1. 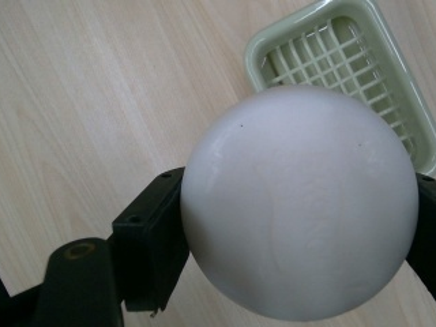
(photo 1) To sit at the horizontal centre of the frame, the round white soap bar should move left.
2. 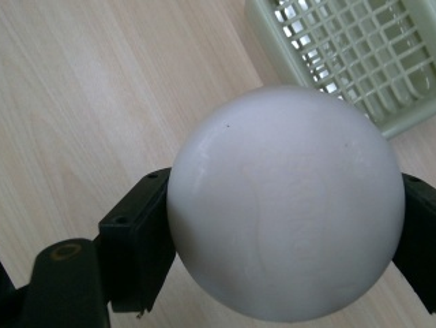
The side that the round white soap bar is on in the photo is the right.
